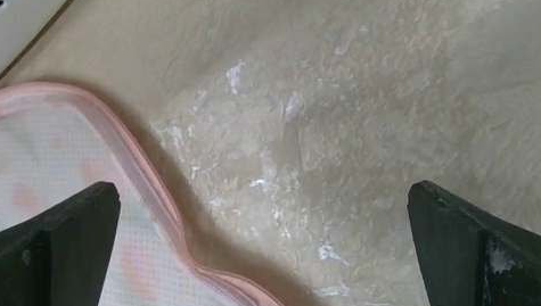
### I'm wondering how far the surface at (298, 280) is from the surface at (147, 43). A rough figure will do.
12 cm

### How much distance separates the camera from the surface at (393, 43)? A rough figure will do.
16 cm

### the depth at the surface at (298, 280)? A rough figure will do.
19 cm

